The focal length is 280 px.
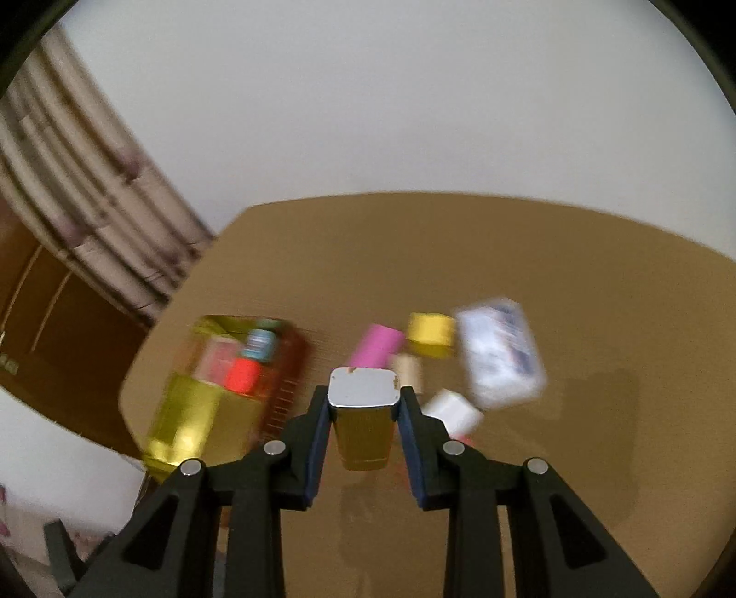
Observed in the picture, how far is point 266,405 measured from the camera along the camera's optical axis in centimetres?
26.3

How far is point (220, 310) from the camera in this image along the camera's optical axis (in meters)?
0.438

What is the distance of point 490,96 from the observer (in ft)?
0.818

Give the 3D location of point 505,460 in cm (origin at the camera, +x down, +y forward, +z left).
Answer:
(12.1, 18.7, -11.8)

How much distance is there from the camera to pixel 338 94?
329 millimetres

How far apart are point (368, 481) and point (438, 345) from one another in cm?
13.9

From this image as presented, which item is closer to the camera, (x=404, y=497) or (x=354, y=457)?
(x=354, y=457)

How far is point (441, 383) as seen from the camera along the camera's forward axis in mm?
249

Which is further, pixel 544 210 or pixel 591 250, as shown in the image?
pixel 544 210

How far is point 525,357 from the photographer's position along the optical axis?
23.1 centimetres

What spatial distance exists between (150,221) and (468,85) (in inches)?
38.11

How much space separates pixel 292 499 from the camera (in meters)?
0.063

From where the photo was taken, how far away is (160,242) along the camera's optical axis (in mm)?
767

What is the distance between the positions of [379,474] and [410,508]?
4.2cm

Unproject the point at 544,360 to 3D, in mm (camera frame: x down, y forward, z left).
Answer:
(44, 223, -171)

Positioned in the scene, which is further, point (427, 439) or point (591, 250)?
point (591, 250)

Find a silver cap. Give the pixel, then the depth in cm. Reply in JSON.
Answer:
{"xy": [361, 414], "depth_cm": 11.0}

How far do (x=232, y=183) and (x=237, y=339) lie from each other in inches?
18.42
